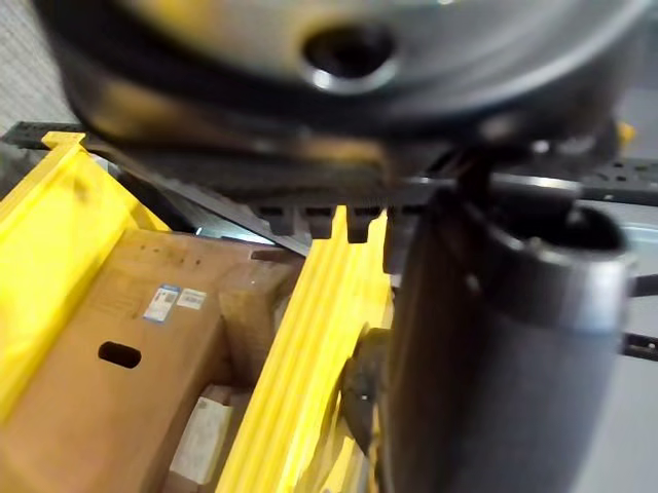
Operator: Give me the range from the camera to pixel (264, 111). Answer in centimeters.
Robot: It's roughly 4.6 centimeters from the lens.
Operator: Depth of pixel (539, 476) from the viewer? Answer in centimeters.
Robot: Maybe 5.0 centimeters.
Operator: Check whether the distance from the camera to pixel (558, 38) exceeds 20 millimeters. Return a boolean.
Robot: True
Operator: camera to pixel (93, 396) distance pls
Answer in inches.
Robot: Pixel (93, 396) sits about 18.8 inches away.
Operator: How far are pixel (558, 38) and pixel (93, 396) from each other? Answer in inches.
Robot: They're about 25.6 inches apart.
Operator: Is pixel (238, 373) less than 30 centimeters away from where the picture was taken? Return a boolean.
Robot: False
